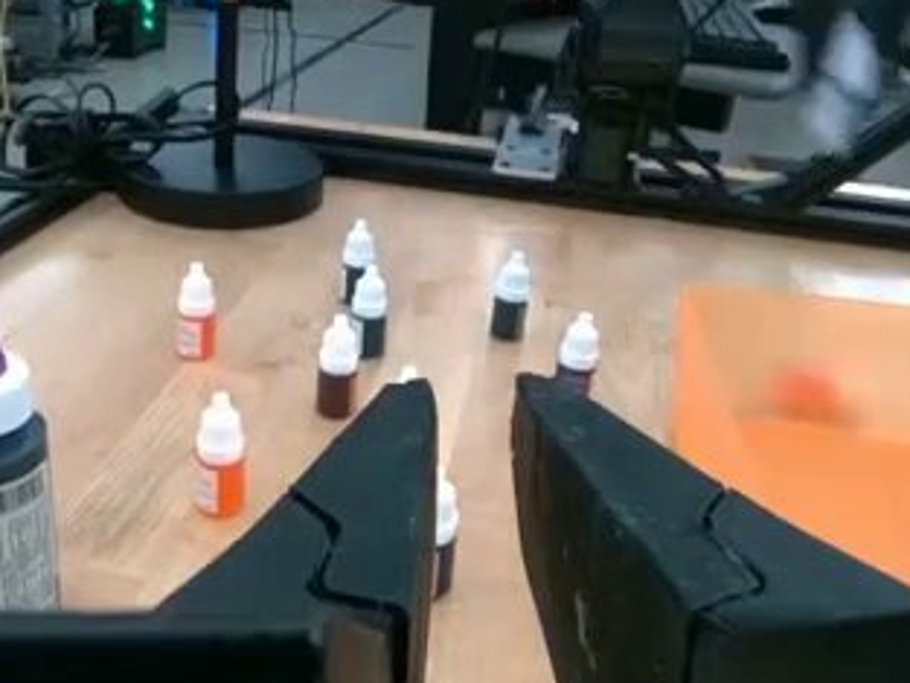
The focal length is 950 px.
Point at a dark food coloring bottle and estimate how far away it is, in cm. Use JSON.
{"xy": [341, 356], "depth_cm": 42.4}
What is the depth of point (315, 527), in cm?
6.9
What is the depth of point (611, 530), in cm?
7.2
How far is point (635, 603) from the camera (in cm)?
6.8
